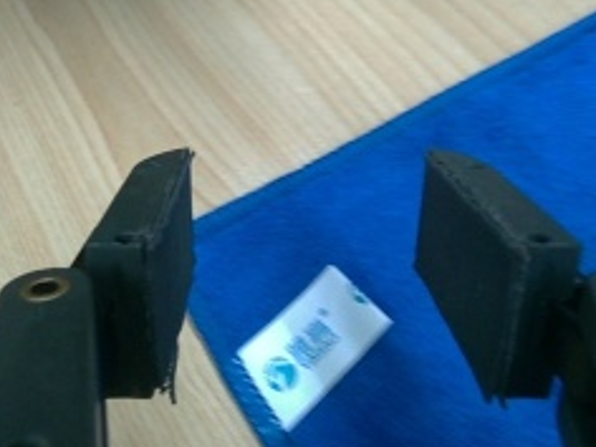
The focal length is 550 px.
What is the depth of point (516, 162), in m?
0.166
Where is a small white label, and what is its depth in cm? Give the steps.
Pixel: (296, 357)
Opposite edges: (262, 392), (361, 294)
Size in the image = sqrt((361 - 262)**2 + (392 - 294)**2) = 139 px
Actual size ~ 3.5 cm
Depth = focal length * actual size / size in the image = 550 * 3.5 / 139 = 13.8 cm
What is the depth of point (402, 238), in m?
0.153
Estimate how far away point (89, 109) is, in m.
0.179
